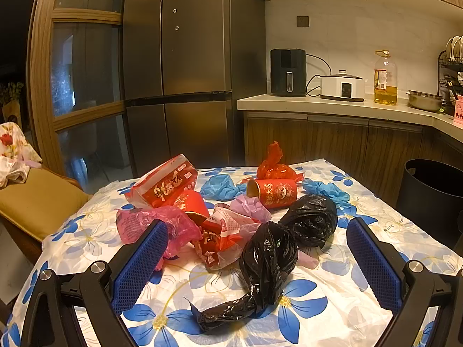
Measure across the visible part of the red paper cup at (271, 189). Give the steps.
Physical size ≈ 5.2 cm
Edges: (271, 179), (272, 208)
Apparent size = √((272 - 271)² + (208 - 179)²) = 29 px
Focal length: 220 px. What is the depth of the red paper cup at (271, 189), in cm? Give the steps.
Depth = focal length · physical size / apparent size = 220 · 5.2 / 29 = 39.4 cm
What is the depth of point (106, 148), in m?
1.120
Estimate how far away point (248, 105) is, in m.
1.017
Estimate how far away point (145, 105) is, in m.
1.076
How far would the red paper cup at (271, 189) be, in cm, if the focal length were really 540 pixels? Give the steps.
Depth = focal length · physical size / apparent size = 540 · 5.2 / 29 = 96.8 cm
